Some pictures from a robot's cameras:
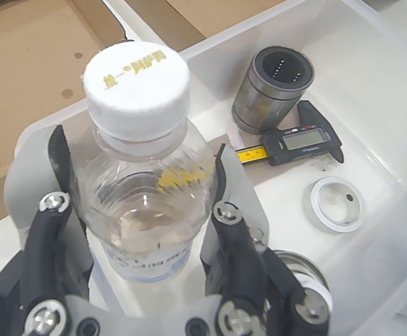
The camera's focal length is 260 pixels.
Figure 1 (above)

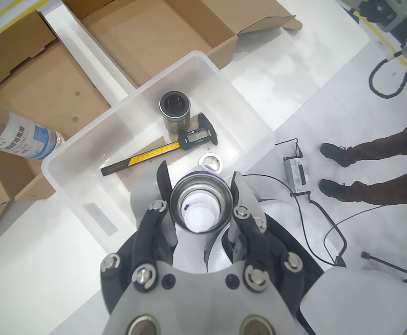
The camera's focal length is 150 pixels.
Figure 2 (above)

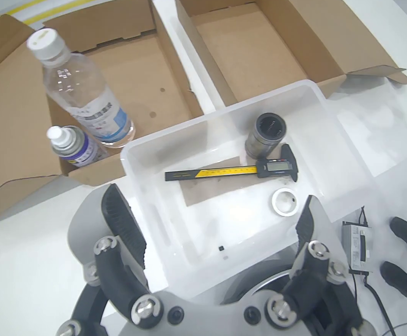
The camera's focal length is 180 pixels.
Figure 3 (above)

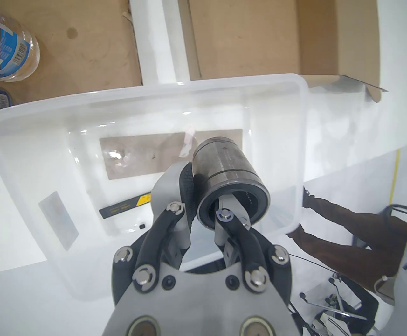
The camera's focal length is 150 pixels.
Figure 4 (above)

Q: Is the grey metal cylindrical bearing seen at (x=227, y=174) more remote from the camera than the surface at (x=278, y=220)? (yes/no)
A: No
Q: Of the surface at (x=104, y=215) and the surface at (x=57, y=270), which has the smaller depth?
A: The surface at (x=57, y=270)
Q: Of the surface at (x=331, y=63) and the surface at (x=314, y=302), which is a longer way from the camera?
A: The surface at (x=314, y=302)
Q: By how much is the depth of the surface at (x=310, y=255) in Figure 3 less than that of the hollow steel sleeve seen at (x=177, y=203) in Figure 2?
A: 0.033 meters
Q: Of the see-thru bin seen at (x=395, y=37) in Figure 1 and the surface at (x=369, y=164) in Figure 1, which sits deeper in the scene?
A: The surface at (x=369, y=164) in Figure 1
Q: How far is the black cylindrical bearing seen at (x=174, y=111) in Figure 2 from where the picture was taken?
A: Approx. 0.269 meters
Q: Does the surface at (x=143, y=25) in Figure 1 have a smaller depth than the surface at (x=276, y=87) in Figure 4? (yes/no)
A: No
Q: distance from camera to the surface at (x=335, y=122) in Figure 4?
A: Approx. 0.311 meters
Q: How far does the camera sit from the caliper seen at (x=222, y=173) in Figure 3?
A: Approx. 0.318 meters
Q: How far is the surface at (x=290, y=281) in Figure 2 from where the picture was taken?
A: Approx. 0.064 meters
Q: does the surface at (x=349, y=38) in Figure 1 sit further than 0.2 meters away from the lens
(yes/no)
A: Yes
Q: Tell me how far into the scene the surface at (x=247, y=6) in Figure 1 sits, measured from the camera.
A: Approx. 0.351 meters
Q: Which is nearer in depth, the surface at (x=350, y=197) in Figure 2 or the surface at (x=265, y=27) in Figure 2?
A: The surface at (x=265, y=27) in Figure 2
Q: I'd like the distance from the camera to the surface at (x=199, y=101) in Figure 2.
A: Approx. 0.329 meters
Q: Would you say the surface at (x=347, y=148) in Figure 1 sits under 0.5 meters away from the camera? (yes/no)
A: Yes
